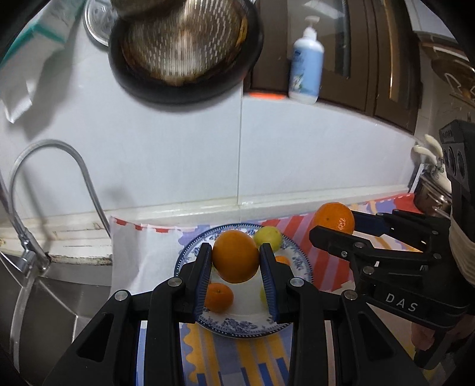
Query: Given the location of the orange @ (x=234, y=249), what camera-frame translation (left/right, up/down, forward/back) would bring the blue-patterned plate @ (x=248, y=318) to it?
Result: Left 1.7 centimeters; up 12.7 centimeters; back 10.0 centimeters.
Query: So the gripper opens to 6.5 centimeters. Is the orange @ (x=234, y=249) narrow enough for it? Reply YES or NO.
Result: YES.
